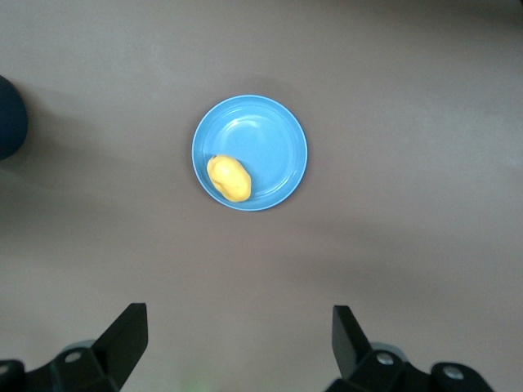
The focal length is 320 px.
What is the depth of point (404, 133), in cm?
56.3
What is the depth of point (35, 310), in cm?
63.6
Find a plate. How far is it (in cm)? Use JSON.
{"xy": [253, 130], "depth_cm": 55.7}
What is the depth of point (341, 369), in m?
0.13
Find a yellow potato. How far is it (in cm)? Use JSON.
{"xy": [230, 177], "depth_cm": 51.7}
